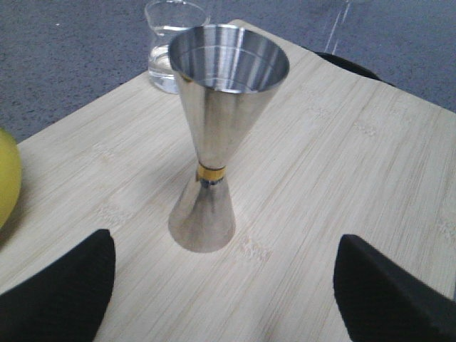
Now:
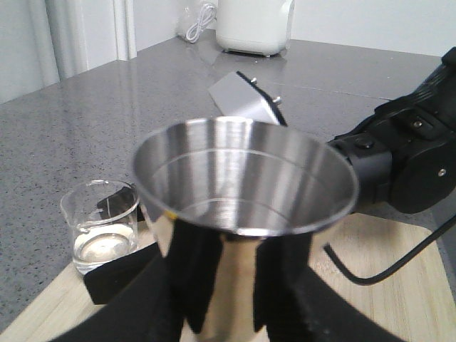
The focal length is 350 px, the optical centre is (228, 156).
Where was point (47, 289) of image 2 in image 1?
[125, 84]
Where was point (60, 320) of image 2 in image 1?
[133, 106]
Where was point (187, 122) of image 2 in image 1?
moved
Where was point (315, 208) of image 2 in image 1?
moved
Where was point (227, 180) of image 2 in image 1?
moved
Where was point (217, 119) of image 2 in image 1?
moved
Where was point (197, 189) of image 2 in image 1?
moved
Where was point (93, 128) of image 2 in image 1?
out of view
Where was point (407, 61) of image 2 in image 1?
out of view
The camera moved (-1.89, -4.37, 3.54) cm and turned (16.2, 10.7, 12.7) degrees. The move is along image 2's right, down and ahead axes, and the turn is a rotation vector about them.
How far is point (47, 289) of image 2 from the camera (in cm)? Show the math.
In image 1: (125, 84)
Lens distortion: small
With the camera's turn undone = (125, 84) rotated by (-16.2, -10.7, -12.7) degrees = (47, 216)
Shift in y = 216 − 289 = -73 px
Pixels from centre = 216 − 156 = 60 px
Depth = (focal length × move down − pixels from centre × move ahead) ÷ shift = (350 × (-4.37) − 60 × 3.54) ÷ (-73) = (-1529.5 − 212.4) ÷ (-73) = -1741.9 ÷ (-73) = 23.9 cm
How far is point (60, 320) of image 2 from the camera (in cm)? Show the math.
In image 1: (133, 106)
Lens distortion: small
With the camera's turn undone = (133, 106) rotated by (-16.2, -10.7, -12.7) degrees = (59, 237)
Shift in y = 237 − 320 = -83 px
Pixels from centre = 237 − 156 = 81 px
Depth = (focal length × move down − pixels from centre × move ahead) ÷ shift = (350 × (-4.37) − 81 × 3.54) ÷ (-83) = (-1529.5 − 286.74) ÷ (-83) = -1816.24 ÷ (-83) = 21.9 cm
